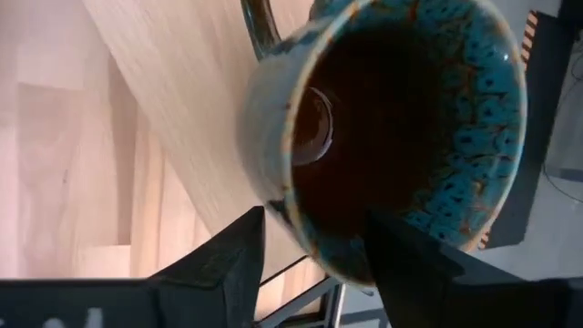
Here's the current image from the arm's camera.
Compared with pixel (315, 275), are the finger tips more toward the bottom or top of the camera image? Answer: The finger tips are nearer the top of the camera image than pixel (315, 275).
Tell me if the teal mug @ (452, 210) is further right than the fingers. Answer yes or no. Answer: yes
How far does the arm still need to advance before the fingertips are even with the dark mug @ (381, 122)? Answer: 41 millimetres in the pointing direction.
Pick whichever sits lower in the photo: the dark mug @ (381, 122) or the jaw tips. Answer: In the photo, the jaw tips appear lower than the dark mug @ (381, 122).
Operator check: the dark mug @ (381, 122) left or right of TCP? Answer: Pretty sure it's right.
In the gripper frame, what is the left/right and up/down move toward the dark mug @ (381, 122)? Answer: The gripper should go 33 millimetres right and 26 millimetres up.
